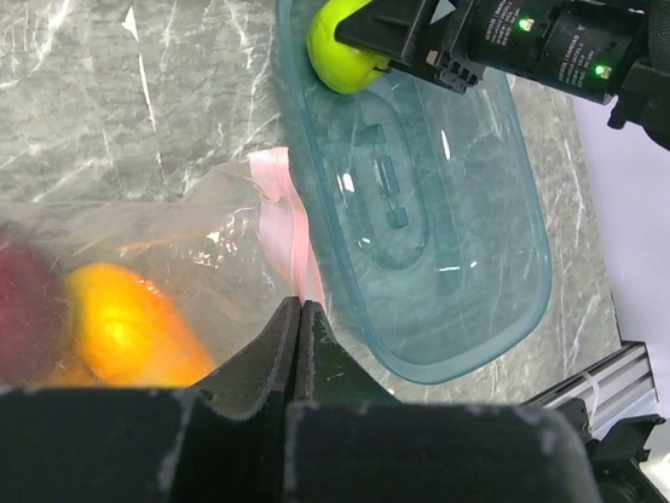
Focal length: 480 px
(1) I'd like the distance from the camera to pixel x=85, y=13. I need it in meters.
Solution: It's about 0.340 meters away.
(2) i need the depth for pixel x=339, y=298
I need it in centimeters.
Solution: Close to 43.2 centimeters.
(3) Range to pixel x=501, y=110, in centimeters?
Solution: Around 59.4 centimeters.
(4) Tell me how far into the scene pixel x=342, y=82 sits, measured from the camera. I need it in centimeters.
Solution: Around 41.2 centimeters.
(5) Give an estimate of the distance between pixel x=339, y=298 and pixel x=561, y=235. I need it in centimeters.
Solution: It comes to 36.7 centimeters.
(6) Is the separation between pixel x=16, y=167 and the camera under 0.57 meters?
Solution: Yes
